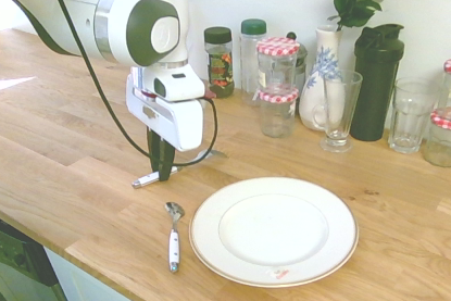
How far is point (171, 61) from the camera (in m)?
0.641
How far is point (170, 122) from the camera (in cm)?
66.9
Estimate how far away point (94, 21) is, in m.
0.531
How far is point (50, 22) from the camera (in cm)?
54.3
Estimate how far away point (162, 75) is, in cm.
63.9
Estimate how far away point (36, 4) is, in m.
0.518
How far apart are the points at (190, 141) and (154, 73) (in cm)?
11.2
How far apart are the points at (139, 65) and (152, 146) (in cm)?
21.1
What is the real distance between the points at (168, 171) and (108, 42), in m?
0.268
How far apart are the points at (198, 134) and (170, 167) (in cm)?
12.2
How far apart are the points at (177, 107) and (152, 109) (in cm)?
8.6
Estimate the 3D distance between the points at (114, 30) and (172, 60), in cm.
12.3
